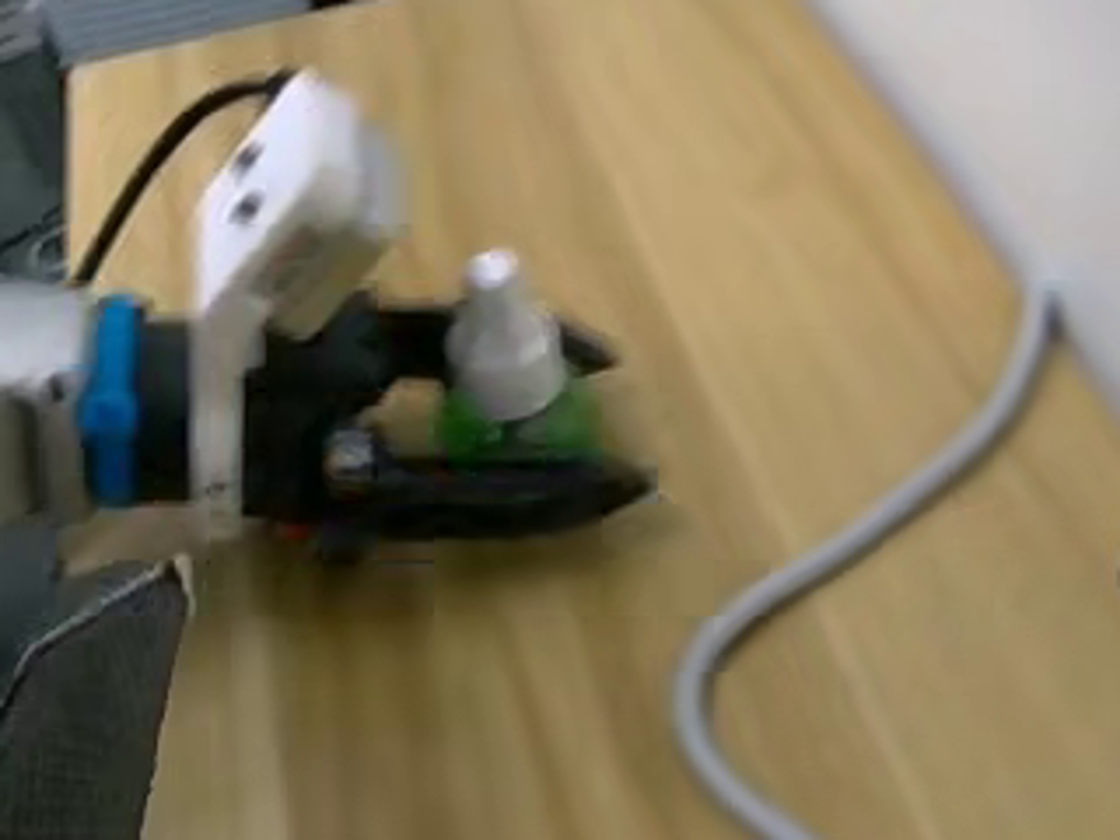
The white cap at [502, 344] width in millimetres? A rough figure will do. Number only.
30
